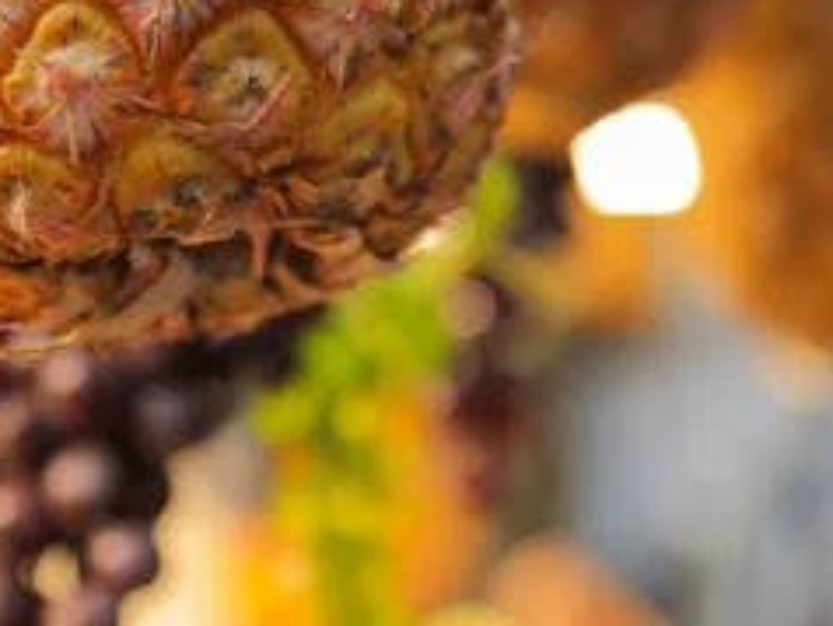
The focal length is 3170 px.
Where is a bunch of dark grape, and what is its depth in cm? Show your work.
Location: (502, 344)
Endpoints: (470, 494), (540, 166)
Size in pixels = √((540 − 470)² + (494 − 166)²) = 335 px
True size ≈ 8.7 cm
Distance = focal length × true size ÷ size in pixels = 3170 × 8.7 ÷ 335 = 82.3 cm
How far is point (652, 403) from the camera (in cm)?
133.2
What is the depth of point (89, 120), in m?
0.567
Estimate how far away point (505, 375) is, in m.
0.819
